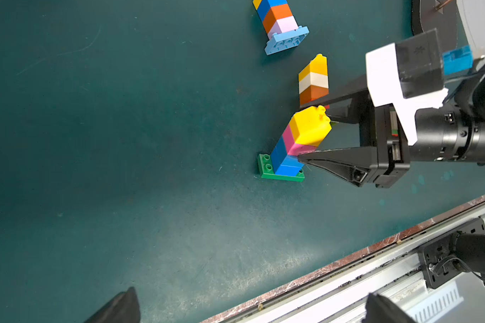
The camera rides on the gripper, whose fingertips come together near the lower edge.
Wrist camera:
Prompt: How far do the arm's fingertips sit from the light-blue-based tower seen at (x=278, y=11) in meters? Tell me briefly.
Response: 0.354 m away.

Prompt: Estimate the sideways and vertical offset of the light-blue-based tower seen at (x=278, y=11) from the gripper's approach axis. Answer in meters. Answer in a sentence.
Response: It's 0.036 m right and 0.127 m up.

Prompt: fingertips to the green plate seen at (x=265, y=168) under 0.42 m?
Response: yes

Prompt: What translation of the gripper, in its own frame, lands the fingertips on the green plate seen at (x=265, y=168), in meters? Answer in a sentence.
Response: It's 0.016 m right, 0.046 m down and 0.220 m forward in the gripper's frame.

